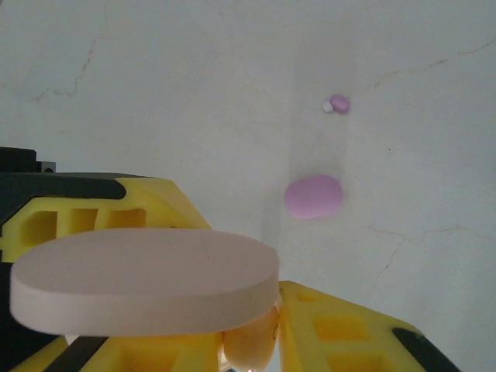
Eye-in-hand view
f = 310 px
[request] With only the camera's flash as light, would the purple earbud near (339, 103) receive more flash light than the lid?
Options: yes | no
[reply] no
[request] If the photo is rotated 90 degrees clockwise, which ends up farther left: the purple earbud near (339, 103) or the lid?
Options: the purple earbud | the lid
[reply] the lid
[request] To slide the lid horizontally in the image until it touches the purple earbud near (339, 103), which way does the lid move, left or right?
Options: left | right
[reply] right
[request] Dragging a cursor across the photo from the right edge to the left edge, which would it pass first, the purple earbud near (339, 103) or the lid?
Options: the lid | the purple earbud
[reply] the purple earbud
[request] Scrolling through this picture from its upper end, which of the purple earbud near (339, 103) or the lid do you come across first?
Options: the lid | the purple earbud
[reply] the purple earbud
